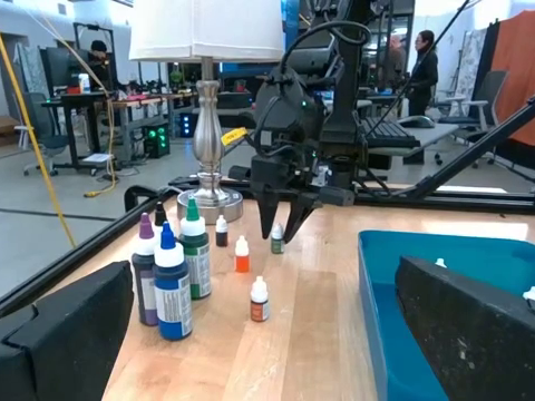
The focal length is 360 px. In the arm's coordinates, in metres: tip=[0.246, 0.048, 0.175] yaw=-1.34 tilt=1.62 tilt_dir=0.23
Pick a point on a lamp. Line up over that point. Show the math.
Lamp: at (186, 31)
Going straight down, the gripper lands: below the image
Gap right in the image ≈ -0.062 m
Gap up in the image ≈ 0.417 m
Image right, in the arm's axes = (cos(yaw), sin(yaw)) = (cos(-1.34), sin(-1.34)) = (0.229, -0.973)
Image up, in the arm's axes = (-sin(yaw), cos(yaw)) = (0.973, 0.229)
Move = gap right × image right + gap up × image up = -0.062 × (0.229, -0.973) + 0.417 × (0.973, 0.229) = (0.392, 0.156) m
New position = tip + move = (0.246, 0.048) + (0.392, 0.156) = (0.638, 0.204) m
Length of the move = √(0.392² + 0.156²) = 0.422 m
Lined up to begin with (within 0.02 m)? 0.422 ≥ 0.02, so no
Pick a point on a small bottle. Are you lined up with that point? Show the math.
Small bottle: at (259, 294)
Going straight down, the gripper lands: below the image
Gap right in the image ≈ 0.019 m
Gap up in the image ≈ 0.238 m
Image right, in the arm's axes = (cos(yaw), sin(yaw)) = (cos(-1.34), sin(-1.34)) = (0.229, -0.973)
Image up, in the arm's axes = (-sin(yaw), cos(yaw)) = (0.973, 0.229)
Move = gap right × image right + gap up × image up = 0.019 × (0.229, -0.973) + 0.238 × (0.973, 0.229) = (0.236, 0.036) m
New position = tip + move = (0.246, 0.048) + (0.236, 0.036) = (0.482, 0.084) m
Length of the move = √(0.236² + 0.036²) = 0.239 m
Lined up (within 0.02 m)? 0.239 ≥ 0.02, so no
